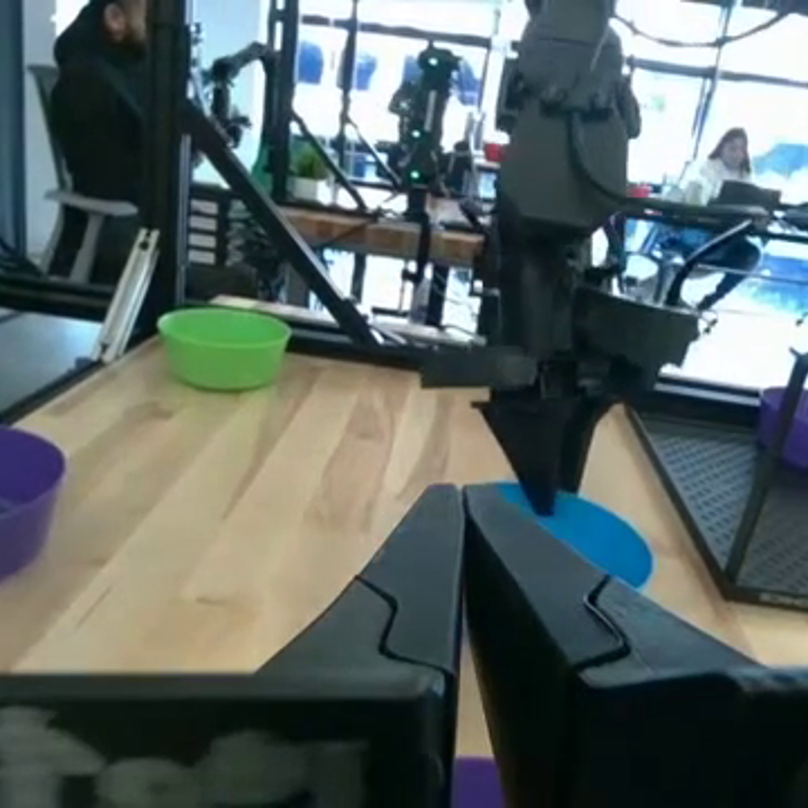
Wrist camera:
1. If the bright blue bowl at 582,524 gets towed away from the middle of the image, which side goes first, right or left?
Right.
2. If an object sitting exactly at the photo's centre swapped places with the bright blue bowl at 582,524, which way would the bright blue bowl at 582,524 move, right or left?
Left.
